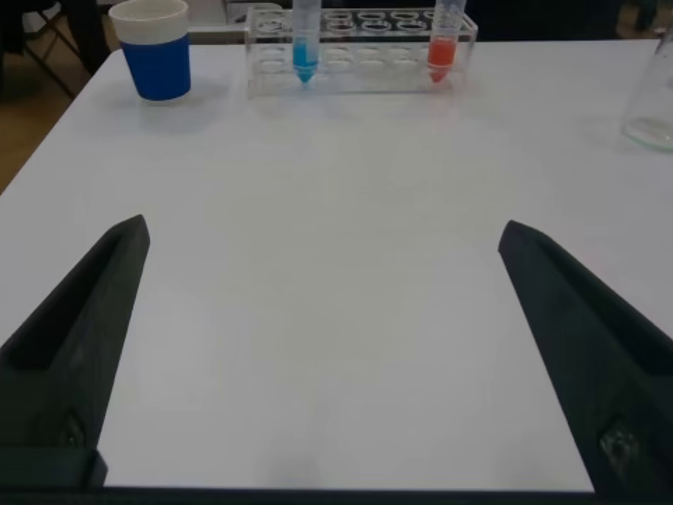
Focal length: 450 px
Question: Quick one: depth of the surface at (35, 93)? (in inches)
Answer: Around 79.6 in.

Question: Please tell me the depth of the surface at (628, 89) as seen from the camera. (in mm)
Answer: About 549 mm from the camera.

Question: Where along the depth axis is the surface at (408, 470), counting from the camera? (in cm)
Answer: Somewhere near 22.1 cm.

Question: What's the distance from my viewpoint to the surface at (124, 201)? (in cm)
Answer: 35.1 cm from the camera.

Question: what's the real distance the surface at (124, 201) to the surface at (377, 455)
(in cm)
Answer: Best guess: 27.0 cm.

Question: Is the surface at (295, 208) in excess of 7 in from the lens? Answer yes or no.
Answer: Yes

